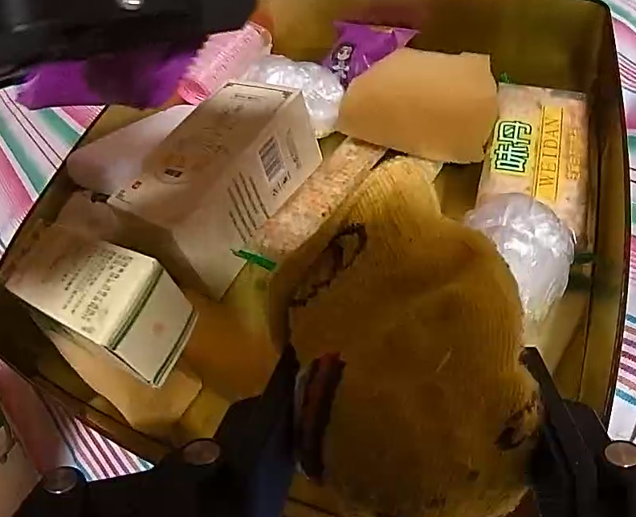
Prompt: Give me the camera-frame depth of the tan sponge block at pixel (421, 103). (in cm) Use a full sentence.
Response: Judging by eye, the tan sponge block at pixel (421, 103) is 21.4cm from the camera.

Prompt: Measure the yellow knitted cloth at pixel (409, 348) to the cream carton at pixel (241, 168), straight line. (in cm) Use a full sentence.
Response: The actual distance between the yellow knitted cloth at pixel (409, 348) and the cream carton at pixel (241, 168) is close to 14.9cm.

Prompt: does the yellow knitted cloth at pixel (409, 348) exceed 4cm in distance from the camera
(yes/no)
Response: Yes.

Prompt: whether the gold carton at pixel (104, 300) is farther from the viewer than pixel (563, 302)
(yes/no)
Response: No.

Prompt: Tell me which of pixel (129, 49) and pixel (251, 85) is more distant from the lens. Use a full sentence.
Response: For pixel (129, 49) versus pixel (251, 85), the deeper object is pixel (251, 85).

